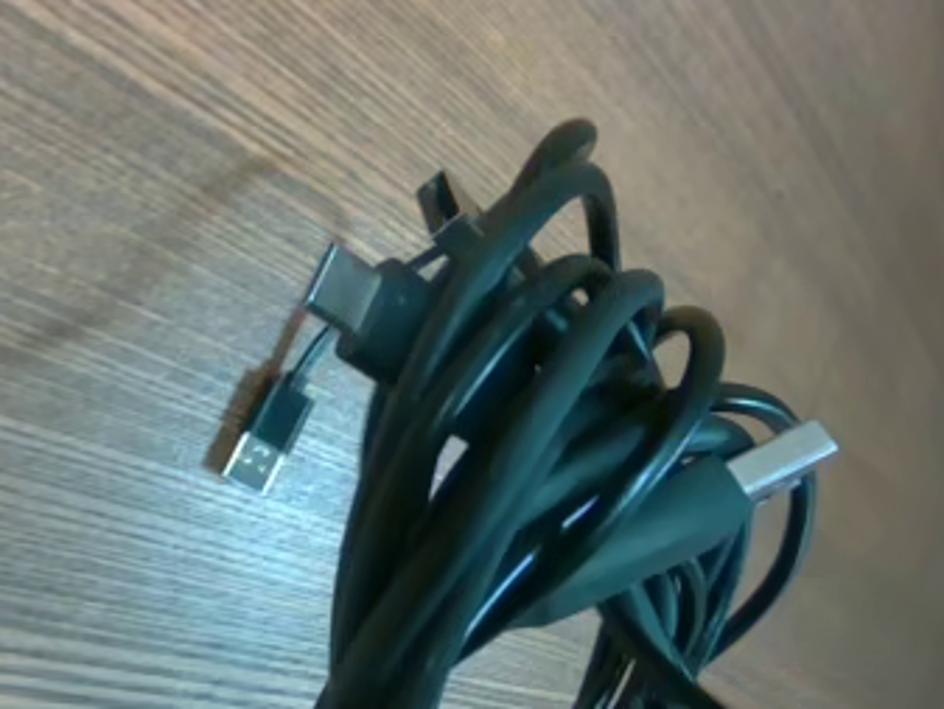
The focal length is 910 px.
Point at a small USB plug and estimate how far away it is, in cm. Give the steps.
Pixel: (275, 424)
Edge pixels: (243, 487), (299, 376)
Span in the image = √((299 - 243)² + (487 - 376)²) = 124 px
True span ≈ 3.3 cm
Distance = focal length × true span / span in the image = 910 × 3.3 / 124 = 24.2 cm
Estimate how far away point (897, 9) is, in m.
0.440
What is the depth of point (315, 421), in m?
0.253
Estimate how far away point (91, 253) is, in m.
0.201
